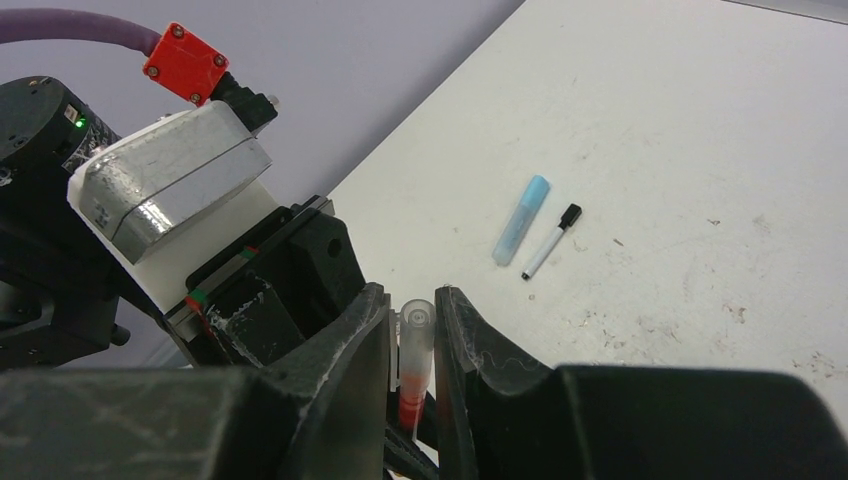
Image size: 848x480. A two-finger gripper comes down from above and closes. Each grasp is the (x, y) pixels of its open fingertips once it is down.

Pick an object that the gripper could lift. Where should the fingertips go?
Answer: [[508, 216], [537, 226]]

